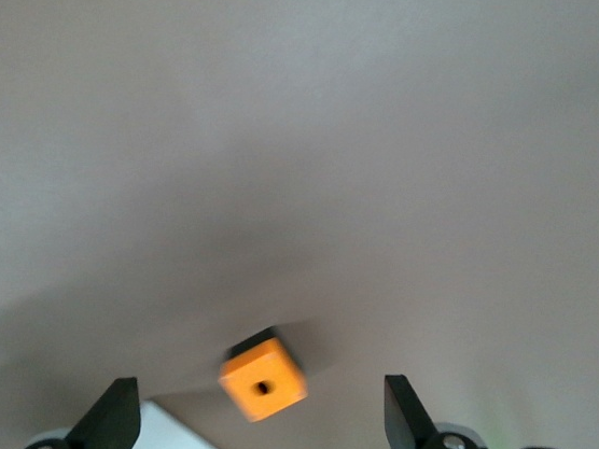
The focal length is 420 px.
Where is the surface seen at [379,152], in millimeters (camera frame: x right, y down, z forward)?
(93, -84, 489)

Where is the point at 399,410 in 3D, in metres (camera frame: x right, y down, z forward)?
(0.031, 0.057, 0.127)

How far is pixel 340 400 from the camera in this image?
23.17 inches

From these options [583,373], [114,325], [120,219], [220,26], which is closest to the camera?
[220,26]

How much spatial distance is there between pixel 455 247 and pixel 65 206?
1.578 feet

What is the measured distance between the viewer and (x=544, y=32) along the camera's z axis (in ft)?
1.499

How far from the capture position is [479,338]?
567 millimetres

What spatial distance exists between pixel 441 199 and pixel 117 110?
1.280ft

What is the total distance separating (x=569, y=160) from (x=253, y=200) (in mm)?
378

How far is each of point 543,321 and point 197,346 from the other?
46.6 centimetres

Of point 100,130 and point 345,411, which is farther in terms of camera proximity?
point 345,411

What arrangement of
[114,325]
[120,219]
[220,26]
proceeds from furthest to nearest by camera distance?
[114,325] > [120,219] > [220,26]

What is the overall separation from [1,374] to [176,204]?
35.4 centimetres

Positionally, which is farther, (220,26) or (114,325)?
(114,325)

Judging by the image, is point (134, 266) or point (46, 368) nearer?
point (134, 266)

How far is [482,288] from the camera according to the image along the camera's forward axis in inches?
21.43

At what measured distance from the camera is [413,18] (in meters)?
0.448

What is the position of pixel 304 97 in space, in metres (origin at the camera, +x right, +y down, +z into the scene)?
(0.005, -0.142, 0.467)

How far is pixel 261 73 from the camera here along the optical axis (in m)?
0.458

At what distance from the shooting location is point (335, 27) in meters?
0.448

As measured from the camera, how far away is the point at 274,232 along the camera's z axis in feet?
1.680

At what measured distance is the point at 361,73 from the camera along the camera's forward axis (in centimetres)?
46.2

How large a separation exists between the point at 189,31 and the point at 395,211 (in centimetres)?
31.0
